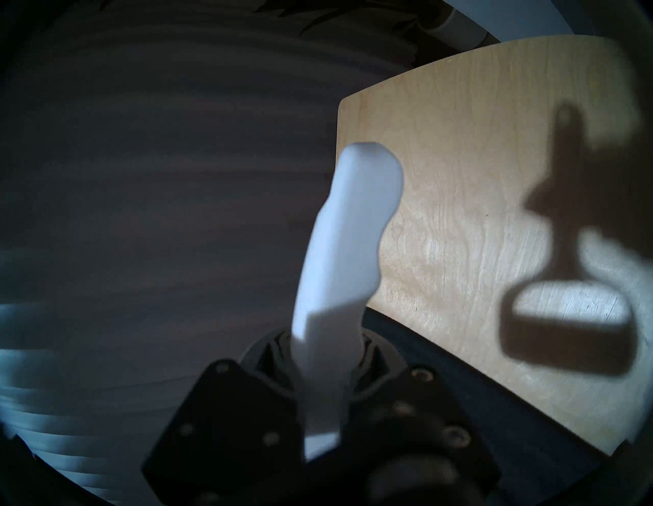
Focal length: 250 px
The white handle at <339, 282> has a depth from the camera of 8 centimeters.
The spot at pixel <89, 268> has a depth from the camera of 81 centimeters.
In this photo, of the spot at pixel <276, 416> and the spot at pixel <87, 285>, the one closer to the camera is the spot at pixel <276, 416>.
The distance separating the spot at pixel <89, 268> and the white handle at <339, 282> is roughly 116 centimeters.
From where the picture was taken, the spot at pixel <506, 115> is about 18 centimeters away.
